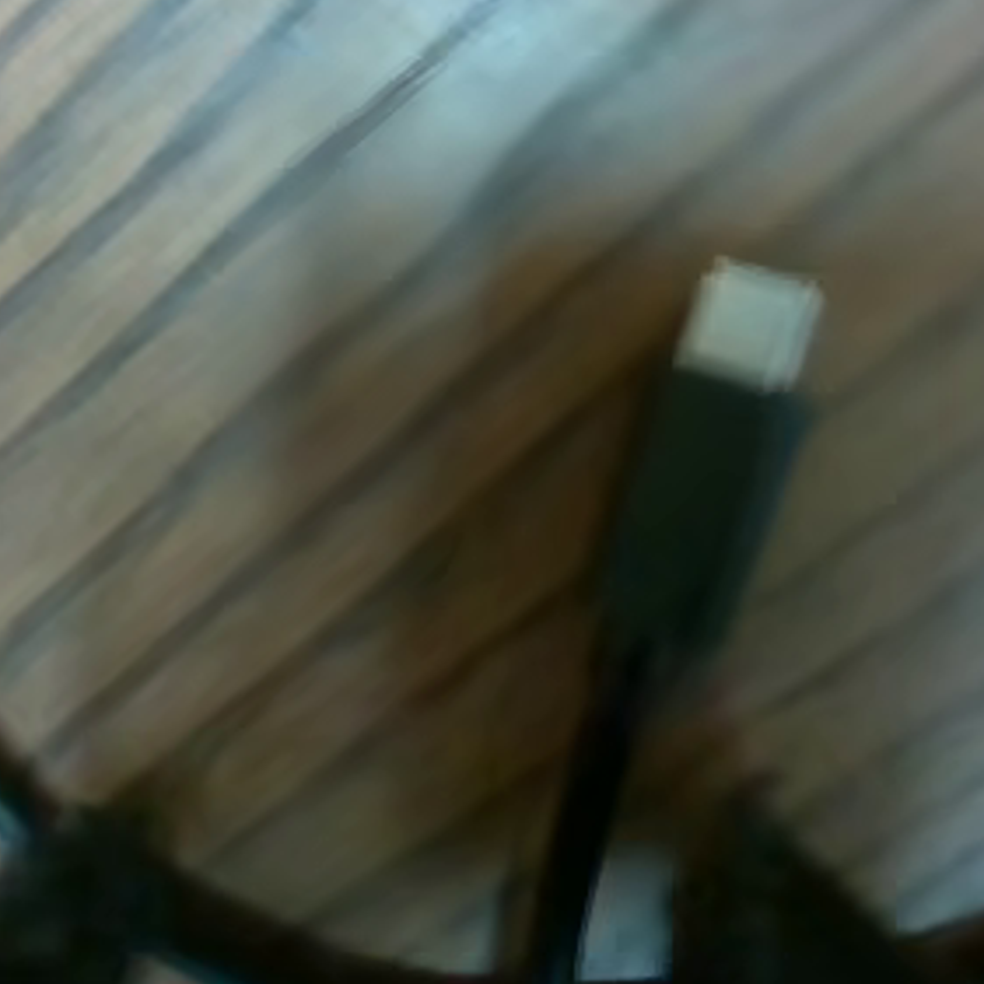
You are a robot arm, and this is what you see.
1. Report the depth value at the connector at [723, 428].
8.3 cm or so.
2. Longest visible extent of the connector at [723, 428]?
About 3.0 cm, I think.
